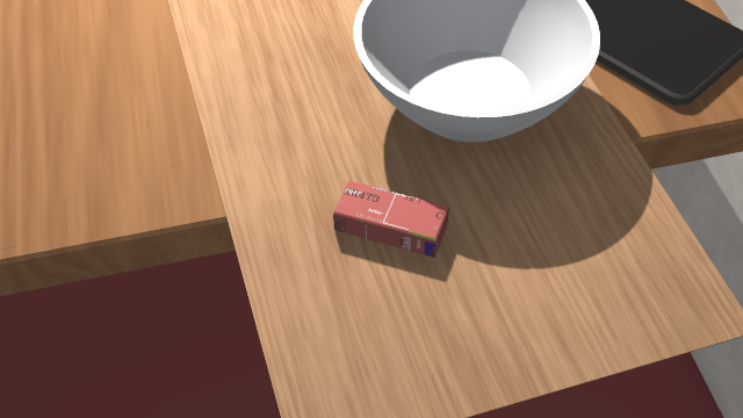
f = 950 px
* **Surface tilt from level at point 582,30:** 71 degrees
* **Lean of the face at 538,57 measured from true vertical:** 37 degrees
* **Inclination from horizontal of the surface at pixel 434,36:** 53 degrees
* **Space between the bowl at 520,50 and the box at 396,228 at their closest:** 1.5 inches
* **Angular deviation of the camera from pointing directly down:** 39 degrees
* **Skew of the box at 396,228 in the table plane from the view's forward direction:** 69 degrees
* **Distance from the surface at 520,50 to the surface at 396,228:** 5.7 inches
